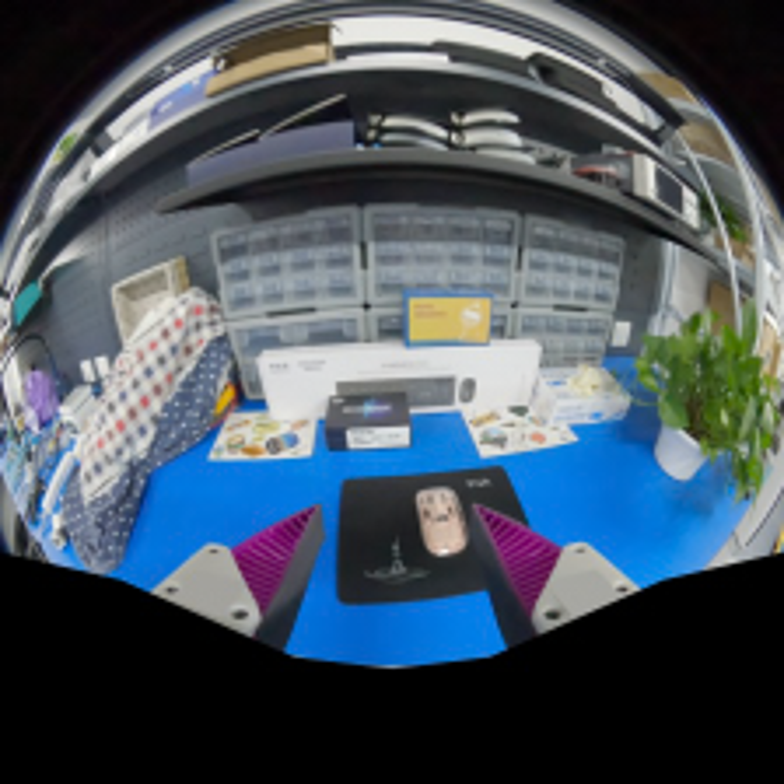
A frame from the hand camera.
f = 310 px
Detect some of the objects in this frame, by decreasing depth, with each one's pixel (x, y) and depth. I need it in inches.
- clear plastic drawer cabinet: [568, 337]; 23.9 in
- clear plastic drawer cabinet: [250, 337]; 22.4 in
- clear plastic drawer cabinet: [383, 323]; 22.3 in
- cardboard box: [505, 372]; 22.1 in
- sticker sheet: [246, 435]; 21.9 in
- sticker sheet: [505, 428]; 21.7 in
- cardboard box: [551, 397]; 21.0 in
- clear plastic drawer cabinet: [561, 264]; 20.3 in
- small black box: [369, 421]; 19.9 in
- clear plastic drawer cabinet: [309, 260]; 19.8 in
- yellow box: [432, 316]; 19.7 in
- clear plastic drawer cabinet: [404, 246]; 19.5 in
- pink computer mouse: [442, 523]; 14.3 in
- black mouse pad: [383, 554]; 13.7 in

